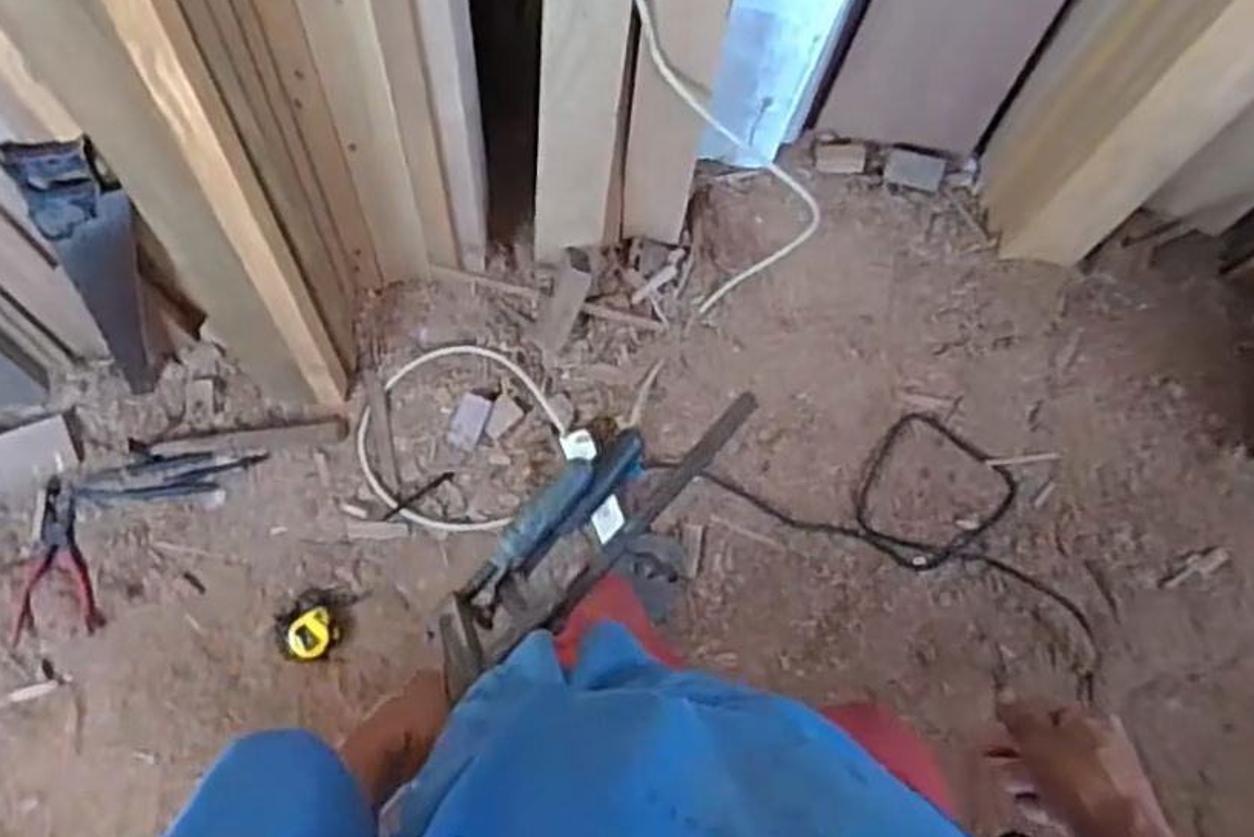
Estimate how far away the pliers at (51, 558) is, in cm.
132.7
